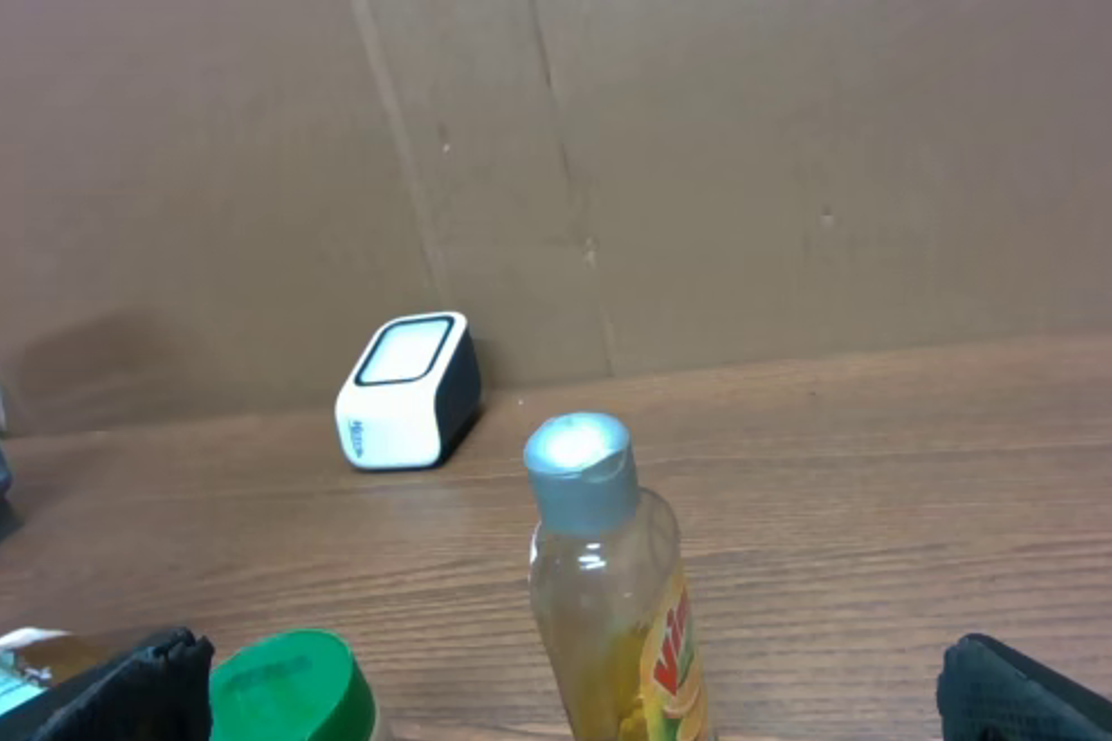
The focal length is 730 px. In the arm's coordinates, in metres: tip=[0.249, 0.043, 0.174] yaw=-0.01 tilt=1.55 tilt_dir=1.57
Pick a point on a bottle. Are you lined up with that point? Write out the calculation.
Bottle: pixel (607, 573)
Going straight down, the gripper lands: below the picture
Gap right in the picture: about -0.010 m
Gap up in the picture: about 0.097 m
Picture right, in the arm's axes = (cos(yaw), sin(yaw)) = (cos(-0.01), sin(-0.01)) = (1.000, -0.010)
Picture up, in the arm's axes = (-sin(yaw), cos(yaw)) = (0.010, 1.000)
Move = gap right * picture right + gap up * picture up = -0.010 * (1.000, -0.010) + 0.097 * (0.010, 1.000) = (-0.009, 0.097) m
New position = tip + move = (0.249, 0.043) + (-0.009, 0.097) = (0.240, 0.140) m
Length of the move = sqrt((-0.009)^2 + 0.097^2) = 0.097 m
Lined up (within 0.02 m)? 0.097 >= 0.02, so no
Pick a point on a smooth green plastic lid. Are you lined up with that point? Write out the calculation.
Smooth green plastic lid: pixel (293, 703)
Going straight down, the gripper lands: below the picture
Gap right in the picture: about -0.129 m
Gap up in the picture: about 0.109 m
Picture right, in the arm's axes = (cos(yaw), sin(yaw)) = (cos(-0.01), sin(-0.01)) = (1.000, -0.010)
Picture up, in the arm's axes = (-sin(yaw), cos(yaw)) = (0.010, 1.000)
Move = gap right * picture right + gap up * picture up = -0.129 * (1.000, -0.010) + 0.109 * (0.010, 1.000) = (-0.128, 0.110) m
New position = tip + move = (0.249, 0.043) + (-0.128, 0.110) = (0.121, 0.153) m
Length of the move = sqrt((-0.128)^2 + 0.110^2) = 0.169 m
Lined up (within 0.02 m)? 0.169 >= 0.02, so no
